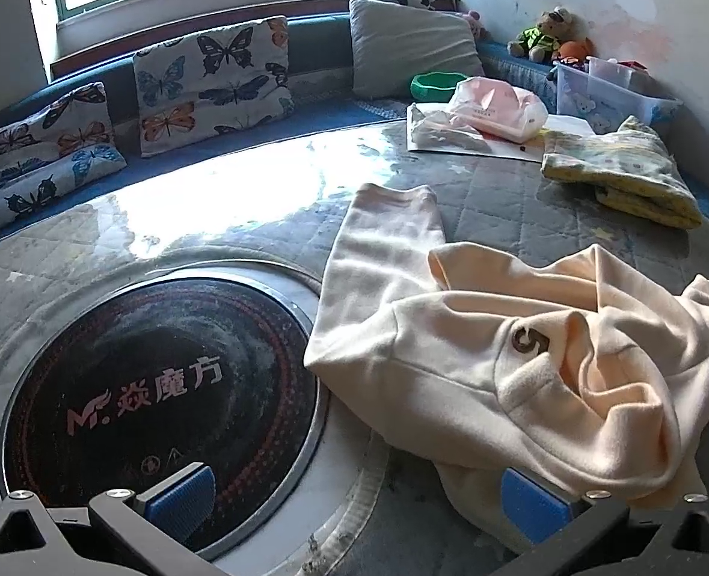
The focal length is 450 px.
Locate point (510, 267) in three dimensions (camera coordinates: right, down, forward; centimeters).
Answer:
(10.9, -1.6, 30.0)

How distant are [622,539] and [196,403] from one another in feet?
0.77

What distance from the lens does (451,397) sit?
20.0 cm

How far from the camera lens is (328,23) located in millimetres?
1720

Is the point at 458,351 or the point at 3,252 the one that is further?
the point at 3,252

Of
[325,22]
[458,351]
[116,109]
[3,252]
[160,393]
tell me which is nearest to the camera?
[458,351]

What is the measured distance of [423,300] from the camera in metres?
0.25

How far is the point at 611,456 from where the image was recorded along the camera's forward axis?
0.512ft

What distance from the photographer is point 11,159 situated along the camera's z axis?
1282mm

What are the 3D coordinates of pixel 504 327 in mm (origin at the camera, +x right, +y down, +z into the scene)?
(85, 21, 242)

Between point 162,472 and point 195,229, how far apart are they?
24.7cm

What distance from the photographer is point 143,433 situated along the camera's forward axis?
0.770 ft

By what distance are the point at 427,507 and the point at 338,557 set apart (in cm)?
4.9

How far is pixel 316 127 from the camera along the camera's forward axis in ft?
5.06

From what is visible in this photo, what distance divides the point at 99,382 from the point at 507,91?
55.6 cm

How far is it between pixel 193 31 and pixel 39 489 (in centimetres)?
214.5

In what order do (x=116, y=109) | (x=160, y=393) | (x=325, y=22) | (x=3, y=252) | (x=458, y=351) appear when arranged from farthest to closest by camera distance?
1. (x=325, y=22)
2. (x=116, y=109)
3. (x=3, y=252)
4. (x=160, y=393)
5. (x=458, y=351)

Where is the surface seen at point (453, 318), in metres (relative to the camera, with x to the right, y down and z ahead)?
(0.055, 0.016, 0.244)

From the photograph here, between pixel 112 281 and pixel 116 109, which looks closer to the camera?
pixel 112 281

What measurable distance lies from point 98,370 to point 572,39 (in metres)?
2.12

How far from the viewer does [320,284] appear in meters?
0.33

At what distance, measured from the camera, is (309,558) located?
0.17m

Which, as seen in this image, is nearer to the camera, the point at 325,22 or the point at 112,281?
the point at 112,281
